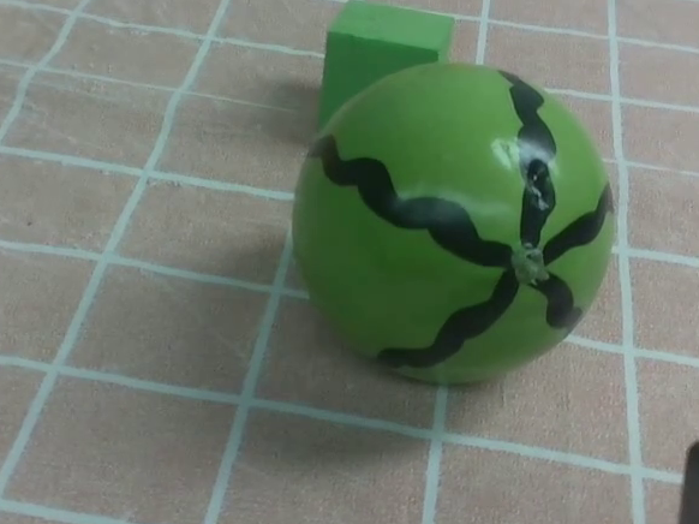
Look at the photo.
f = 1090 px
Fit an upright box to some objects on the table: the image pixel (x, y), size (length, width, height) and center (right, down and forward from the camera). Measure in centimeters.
green toy watermelon: [453, 222]; [7.0, 4.5, 7.8]; [2.2, 0.1, 25.9] cm

